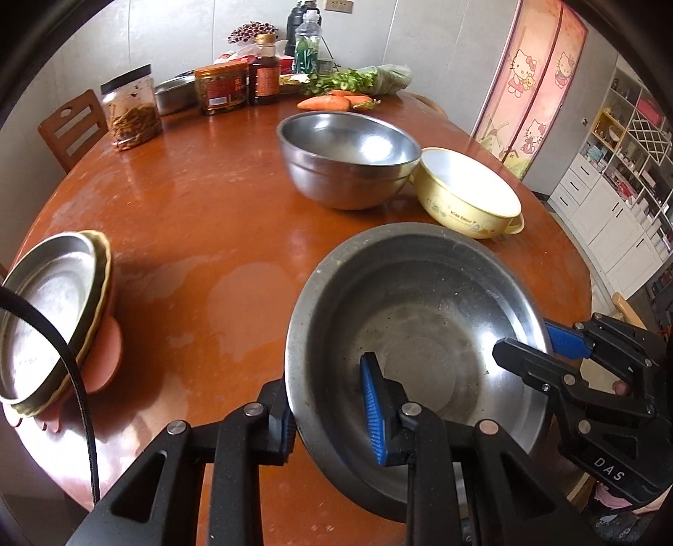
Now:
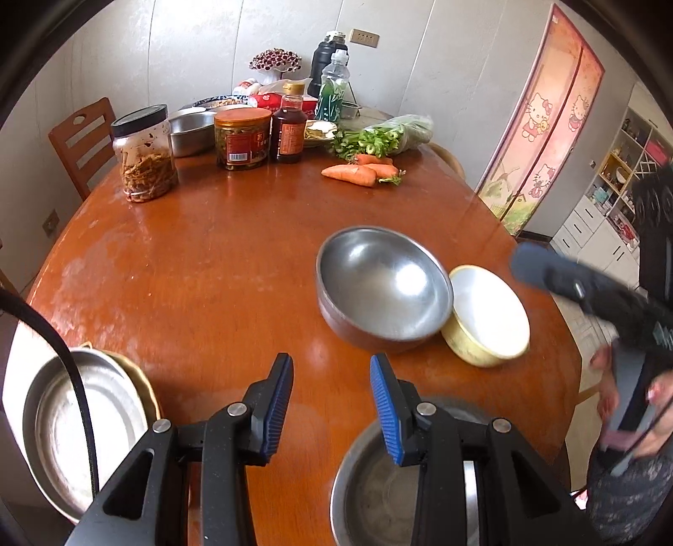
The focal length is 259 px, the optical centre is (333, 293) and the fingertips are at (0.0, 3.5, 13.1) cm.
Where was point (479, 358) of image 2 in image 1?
[464, 216]
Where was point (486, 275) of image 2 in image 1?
[463, 158]
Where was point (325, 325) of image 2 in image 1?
[297, 194]
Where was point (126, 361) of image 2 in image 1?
[96, 234]
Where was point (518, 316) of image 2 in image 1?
[504, 191]
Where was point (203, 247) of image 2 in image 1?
[181, 163]
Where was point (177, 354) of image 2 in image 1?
[145, 239]
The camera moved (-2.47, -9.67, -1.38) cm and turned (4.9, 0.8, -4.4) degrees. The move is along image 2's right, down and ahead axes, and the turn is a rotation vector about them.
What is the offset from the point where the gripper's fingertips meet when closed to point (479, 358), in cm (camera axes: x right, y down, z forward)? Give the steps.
Same point in image 1: (464, 216)
Lens distortion: too large to triangulate
Depth ~ 20.5 cm
Right of the camera ~ 13.3 cm
Down from the camera ~ 5.9 cm
Offset = (right, down, depth) - fingertips = (13.3, 5.9, 20.5) - (0.0, 3.5, 13.1) = (13.3, 2.4, 7.4) cm
Would closing now pinch that exact spot? no
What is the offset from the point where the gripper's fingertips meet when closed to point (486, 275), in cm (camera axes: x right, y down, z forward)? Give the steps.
Same point in image 1: (463, 158)
Lens distortion: too large to triangulate
Depth ~ 25.9 cm
Right of the camera ~ 17.5 cm
Down from the camera ~ -2.1 cm
Offset = (right, down, depth) - fingertips = (17.5, -2.1, 25.9) - (0.0, 3.5, 13.1) = (17.5, -5.6, 12.8) cm
Would closing now pinch that exact spot? no
